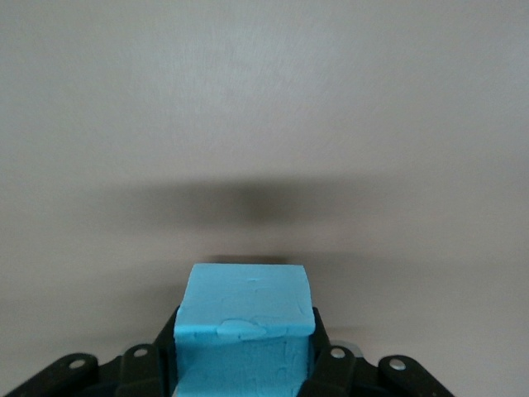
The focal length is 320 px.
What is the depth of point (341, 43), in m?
0.185
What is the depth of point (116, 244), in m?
0.202
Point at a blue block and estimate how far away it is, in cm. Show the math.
Location: (245, 326)
Opposite edges: (174, 330), (313, 330)
Size in the image = 313 - 174 = 139 px
Real size ≈ 5.5 cm
Distance = focal length × real size / size in the image = 320 × 5.5 / 139 = 12.7 cm
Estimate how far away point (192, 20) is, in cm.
17.8
